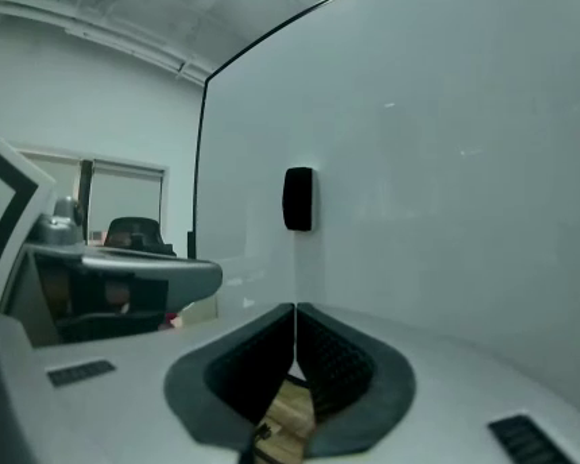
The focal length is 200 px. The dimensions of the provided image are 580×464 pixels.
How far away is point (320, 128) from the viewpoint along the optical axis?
1.117 ft

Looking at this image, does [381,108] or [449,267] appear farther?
[381,108]

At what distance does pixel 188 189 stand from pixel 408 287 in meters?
2.305

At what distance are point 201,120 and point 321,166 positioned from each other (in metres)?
0.517

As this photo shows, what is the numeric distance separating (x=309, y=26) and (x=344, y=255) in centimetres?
52.5

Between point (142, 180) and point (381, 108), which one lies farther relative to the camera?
point (142, 180)

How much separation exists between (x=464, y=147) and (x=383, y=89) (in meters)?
0.158

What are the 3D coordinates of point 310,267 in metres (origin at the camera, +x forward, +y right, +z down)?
(0.362, 0.037, 0.064)

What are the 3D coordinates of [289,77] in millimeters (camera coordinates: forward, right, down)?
(378, -2, -344)

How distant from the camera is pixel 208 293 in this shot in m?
0.127

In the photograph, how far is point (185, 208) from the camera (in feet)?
6.836

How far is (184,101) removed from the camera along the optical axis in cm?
191.4

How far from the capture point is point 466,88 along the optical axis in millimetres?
193

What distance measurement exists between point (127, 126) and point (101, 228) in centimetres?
103.9

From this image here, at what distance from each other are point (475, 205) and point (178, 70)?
99.71 inches

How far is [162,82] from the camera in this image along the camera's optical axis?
1692mm

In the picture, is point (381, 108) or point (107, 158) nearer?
point (381, 108)

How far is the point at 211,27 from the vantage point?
1612mm

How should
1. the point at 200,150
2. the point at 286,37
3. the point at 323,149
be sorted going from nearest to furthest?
the point at 323,149
the point at 286,37
the point at 200,150

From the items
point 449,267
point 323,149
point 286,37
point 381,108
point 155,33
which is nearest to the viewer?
point 449,267

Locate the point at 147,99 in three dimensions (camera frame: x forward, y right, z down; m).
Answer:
(1.625, -1.537, -1.368)

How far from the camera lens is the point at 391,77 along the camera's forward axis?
25.6 cm

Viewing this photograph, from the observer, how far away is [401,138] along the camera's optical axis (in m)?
0.260
